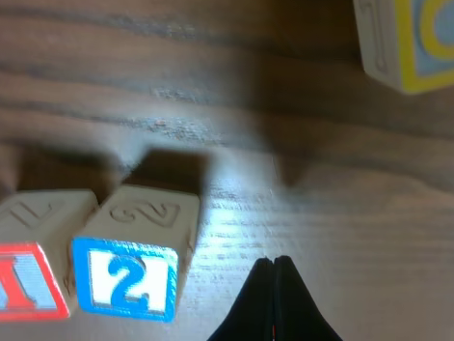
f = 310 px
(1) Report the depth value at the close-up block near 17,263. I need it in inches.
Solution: 3.4 inches
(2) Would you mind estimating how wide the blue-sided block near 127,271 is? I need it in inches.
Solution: 1.1 inches
